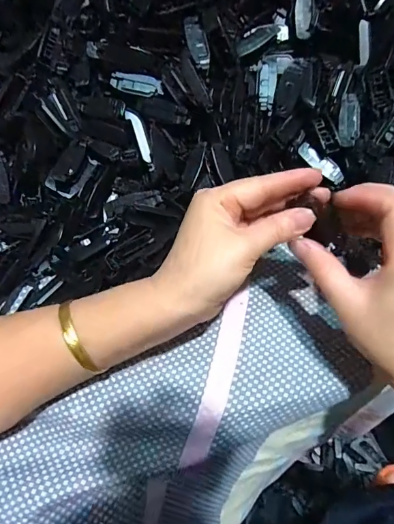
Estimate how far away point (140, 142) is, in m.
0.327
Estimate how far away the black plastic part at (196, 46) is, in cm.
32.9
